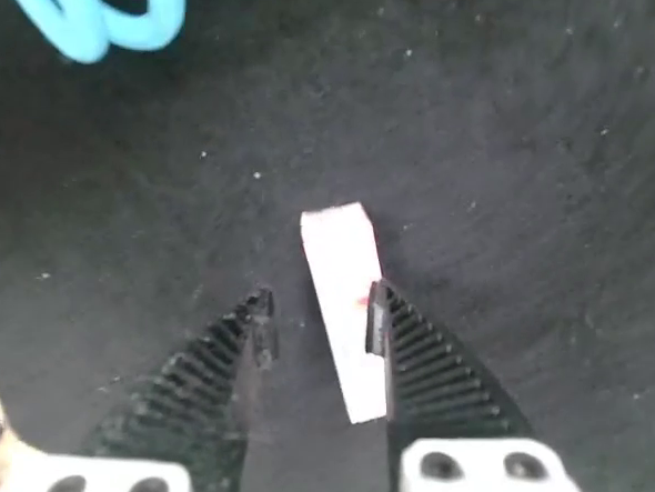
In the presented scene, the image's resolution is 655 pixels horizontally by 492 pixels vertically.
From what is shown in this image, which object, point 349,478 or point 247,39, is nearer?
point 247,39

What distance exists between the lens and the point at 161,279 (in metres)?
0.140

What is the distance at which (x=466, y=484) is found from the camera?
0.073m

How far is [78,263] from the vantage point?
137mm

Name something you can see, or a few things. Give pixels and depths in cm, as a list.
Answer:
- white rectangular block (336, 265): 12.8 cm

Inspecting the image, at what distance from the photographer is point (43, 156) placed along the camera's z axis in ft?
0.403

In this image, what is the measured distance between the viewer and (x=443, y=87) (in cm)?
11.9

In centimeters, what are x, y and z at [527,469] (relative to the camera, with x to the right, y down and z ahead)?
(3.1, 3.4, 7.9)

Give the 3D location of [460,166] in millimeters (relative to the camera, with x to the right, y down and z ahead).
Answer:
(34, -20, 128)

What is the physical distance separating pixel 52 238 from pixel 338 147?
0.080 meters

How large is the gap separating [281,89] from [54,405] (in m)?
0.123

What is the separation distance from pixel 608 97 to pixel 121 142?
118mm

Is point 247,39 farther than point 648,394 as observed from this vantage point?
No

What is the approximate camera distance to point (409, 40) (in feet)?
0.375

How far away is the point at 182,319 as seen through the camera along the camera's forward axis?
0.479ft

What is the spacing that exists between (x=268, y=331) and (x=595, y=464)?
0.133m

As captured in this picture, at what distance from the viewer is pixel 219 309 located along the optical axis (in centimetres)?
14.5

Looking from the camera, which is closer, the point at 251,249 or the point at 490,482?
the point at 490,482
